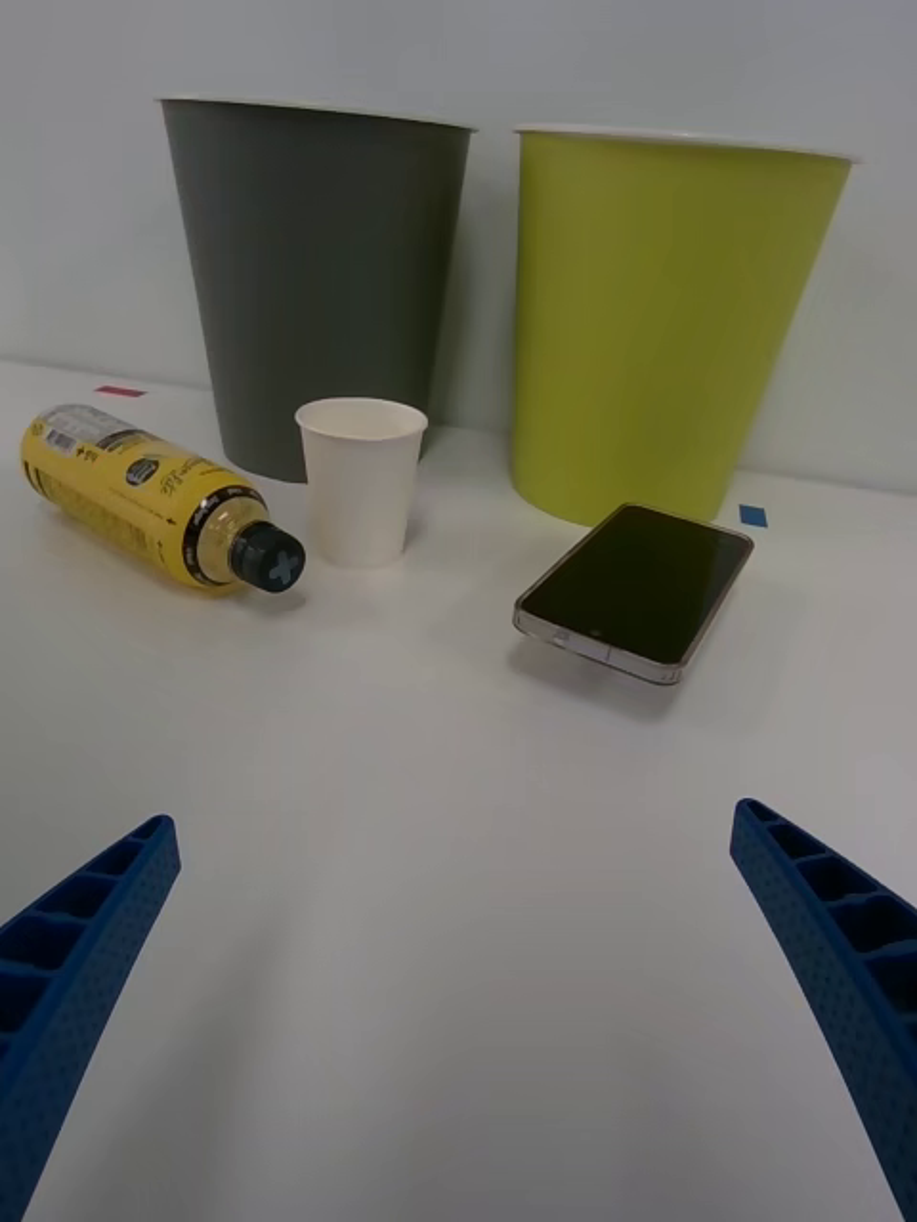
Query: is the white paper cup less than 100 mm across
a) No b) Yes
Result: b
Query: Moving the white paper cup horizontally to reach the dark phone: right or left?
a) right b) left
Result: a
Query: In this photo, which way must the gray bin seen at (316, 275) travel vertically to reach the white paper cup: up or down?
a) down b) up
Result: a
Query: The dark phone is the goal: which vertical direction on screen gets the gray bin seen at (316, 275) there?
a) up b) down
Result: b
Query: Must the gray bin seen at (316, 275) go left or right to be in the horizontal centre of the picture?
a) left b) right
Result: b
